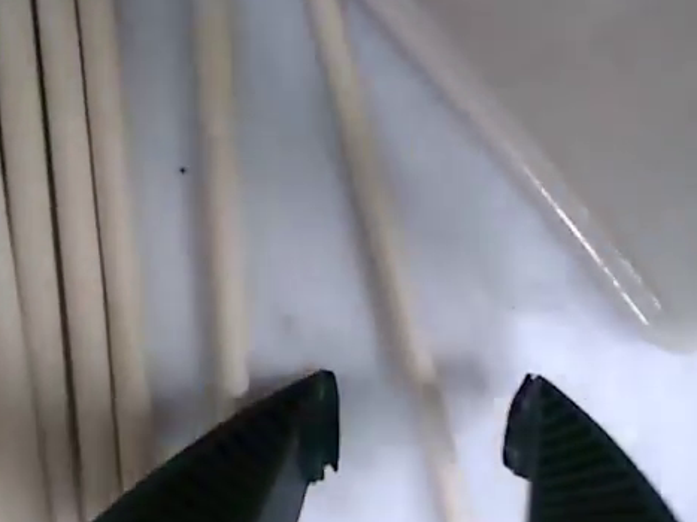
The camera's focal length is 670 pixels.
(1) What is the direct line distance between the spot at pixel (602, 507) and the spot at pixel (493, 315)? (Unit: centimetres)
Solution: 6.0 centimetres
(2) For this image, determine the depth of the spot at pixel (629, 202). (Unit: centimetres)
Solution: 13.9 centimetres
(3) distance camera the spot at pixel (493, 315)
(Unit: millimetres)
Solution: 148 millimetres
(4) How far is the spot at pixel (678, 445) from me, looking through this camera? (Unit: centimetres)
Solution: 15.9 centimetres
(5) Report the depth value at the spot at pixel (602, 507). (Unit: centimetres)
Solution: 9.2 centimetres
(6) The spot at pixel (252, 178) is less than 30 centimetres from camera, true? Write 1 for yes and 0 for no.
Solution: 1
